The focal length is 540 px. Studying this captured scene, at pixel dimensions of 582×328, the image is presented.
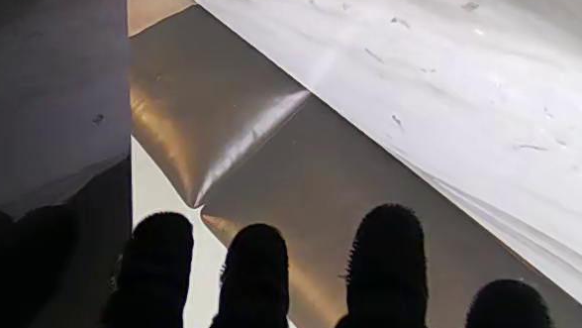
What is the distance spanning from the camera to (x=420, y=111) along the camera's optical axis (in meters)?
0.377

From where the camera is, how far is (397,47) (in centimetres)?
31.4

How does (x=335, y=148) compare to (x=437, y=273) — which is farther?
(x=335, y=148)

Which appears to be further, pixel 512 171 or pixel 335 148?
pixel 335 148

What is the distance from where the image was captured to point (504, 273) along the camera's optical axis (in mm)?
494

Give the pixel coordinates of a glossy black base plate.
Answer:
(11, 74)

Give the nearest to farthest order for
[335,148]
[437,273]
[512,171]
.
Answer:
[512,171]
[437,273]
[335,148]

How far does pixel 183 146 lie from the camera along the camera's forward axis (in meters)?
0.607

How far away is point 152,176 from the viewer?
601mm

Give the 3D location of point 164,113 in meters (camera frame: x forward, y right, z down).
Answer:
(0.629, -0.151, -0.060)

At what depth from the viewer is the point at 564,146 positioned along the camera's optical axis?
26.5cm

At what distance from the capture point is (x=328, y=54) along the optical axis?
0.427m

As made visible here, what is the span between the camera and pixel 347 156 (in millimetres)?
565

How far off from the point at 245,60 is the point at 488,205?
320mm

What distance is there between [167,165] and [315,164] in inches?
6.57

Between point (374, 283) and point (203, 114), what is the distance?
0.515 metres

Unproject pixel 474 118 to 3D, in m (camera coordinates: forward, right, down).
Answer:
(0.318, 0.098, -0.024)

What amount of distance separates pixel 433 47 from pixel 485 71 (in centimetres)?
3.0
